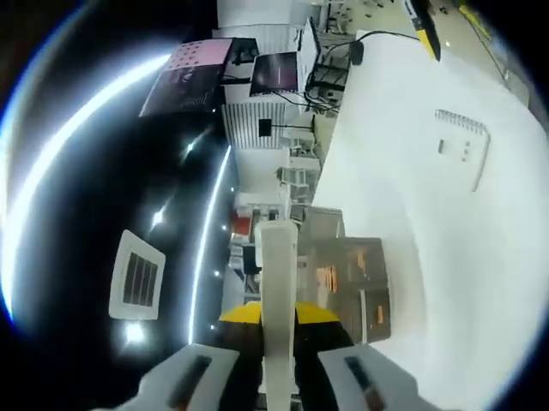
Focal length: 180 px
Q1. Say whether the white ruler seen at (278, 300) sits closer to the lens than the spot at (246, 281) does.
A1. yes

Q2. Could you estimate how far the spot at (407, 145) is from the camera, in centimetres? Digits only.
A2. 26

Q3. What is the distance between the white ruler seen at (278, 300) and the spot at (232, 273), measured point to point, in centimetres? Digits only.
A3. 569

